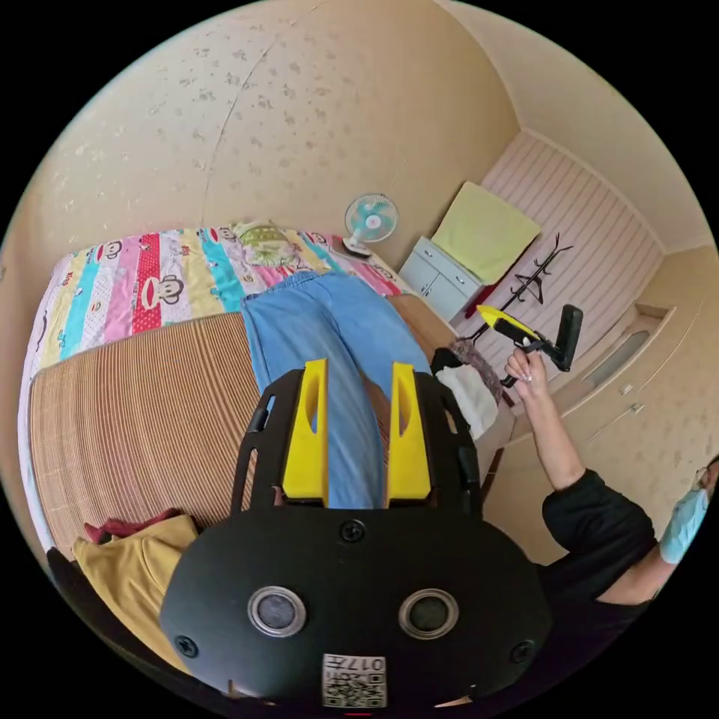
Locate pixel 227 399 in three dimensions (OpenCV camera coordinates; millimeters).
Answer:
(-371, 84, 509)

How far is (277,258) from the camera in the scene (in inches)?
39.93

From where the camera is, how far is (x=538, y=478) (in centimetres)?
112.1

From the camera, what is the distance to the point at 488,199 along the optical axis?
5.447 ft

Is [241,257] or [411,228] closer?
[241,257]

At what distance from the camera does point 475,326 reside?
102.57 inches

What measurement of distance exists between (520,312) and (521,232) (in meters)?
1.011

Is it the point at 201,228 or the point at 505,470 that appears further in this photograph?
the point at 505,470

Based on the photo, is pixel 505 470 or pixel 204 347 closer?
pixel 204 347

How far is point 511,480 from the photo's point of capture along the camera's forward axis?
4.576 feet

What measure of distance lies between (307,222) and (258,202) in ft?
1.437

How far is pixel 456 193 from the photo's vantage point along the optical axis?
6.145 feet

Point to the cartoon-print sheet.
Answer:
(142, 280)

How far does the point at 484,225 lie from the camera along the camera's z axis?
1828 mm

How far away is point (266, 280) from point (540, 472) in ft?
7.247

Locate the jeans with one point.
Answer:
[329,330]

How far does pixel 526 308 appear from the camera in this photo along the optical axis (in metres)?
2.129

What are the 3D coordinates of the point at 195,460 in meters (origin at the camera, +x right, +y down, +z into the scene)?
(-0.395, 0.217, 0.378)

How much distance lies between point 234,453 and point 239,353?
0.318 m
